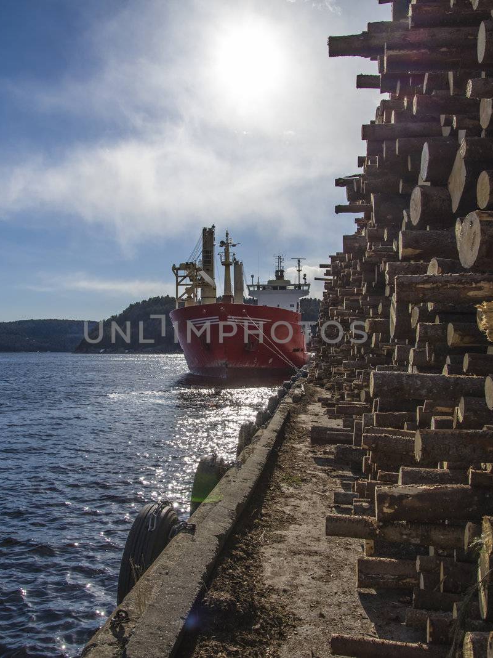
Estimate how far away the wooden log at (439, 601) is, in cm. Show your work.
Edge pixels: (413, 594), (460, 599)
Actual size ≈ 30.6 cm
Apparent size = √((460 - 413)² + (599 - 594)²) = 47 px
Focal length ≈ 560 px
Depth = focal length · actual size / apparent size = 560 · 30.6 / 47 = 364.6 cm
